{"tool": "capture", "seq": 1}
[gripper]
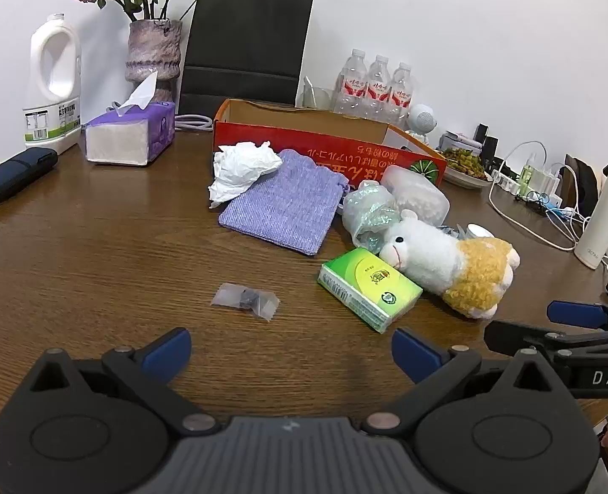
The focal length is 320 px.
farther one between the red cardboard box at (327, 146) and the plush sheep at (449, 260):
The red cardboard box
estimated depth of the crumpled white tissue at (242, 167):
29 centimeters
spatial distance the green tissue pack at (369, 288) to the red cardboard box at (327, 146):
23 centimeters
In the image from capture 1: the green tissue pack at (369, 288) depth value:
22 centimeters
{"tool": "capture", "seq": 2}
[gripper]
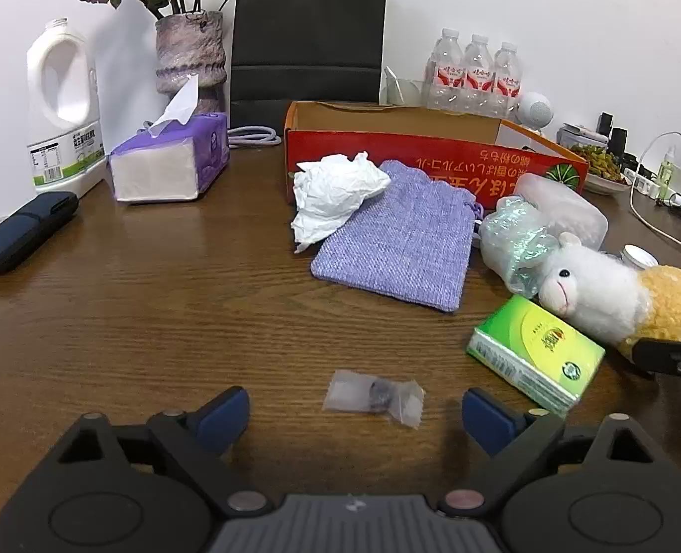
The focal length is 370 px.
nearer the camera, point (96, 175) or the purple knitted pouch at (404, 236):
The purple knitted pouch at (404, 236)
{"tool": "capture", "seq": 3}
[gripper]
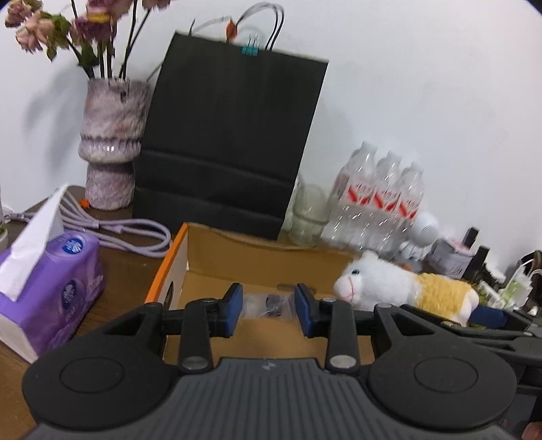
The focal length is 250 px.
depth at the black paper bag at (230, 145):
37 centimeters
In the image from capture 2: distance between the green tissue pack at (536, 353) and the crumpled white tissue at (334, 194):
16 centimeters
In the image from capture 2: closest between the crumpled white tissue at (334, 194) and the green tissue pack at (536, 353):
The green tissue pack
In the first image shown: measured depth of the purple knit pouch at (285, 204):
30 centimeters
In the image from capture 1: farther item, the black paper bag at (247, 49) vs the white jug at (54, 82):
The black paper bag
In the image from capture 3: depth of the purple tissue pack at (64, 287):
16 centimeters
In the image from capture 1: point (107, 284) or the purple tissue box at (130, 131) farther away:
The purple tissue box at (130, 131)
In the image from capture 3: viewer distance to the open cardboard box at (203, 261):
32 centimeters
